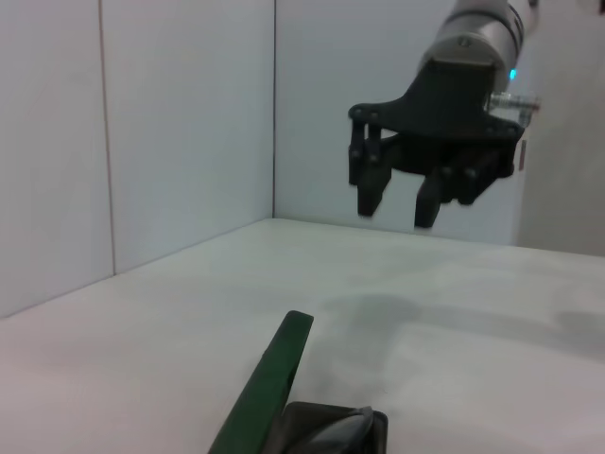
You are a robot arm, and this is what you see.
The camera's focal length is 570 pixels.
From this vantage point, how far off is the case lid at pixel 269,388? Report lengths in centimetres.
26.6
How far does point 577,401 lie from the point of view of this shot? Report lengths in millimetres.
412
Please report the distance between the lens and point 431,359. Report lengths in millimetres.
471
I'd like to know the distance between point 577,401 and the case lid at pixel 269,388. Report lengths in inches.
10.3
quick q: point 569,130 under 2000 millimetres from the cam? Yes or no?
yes
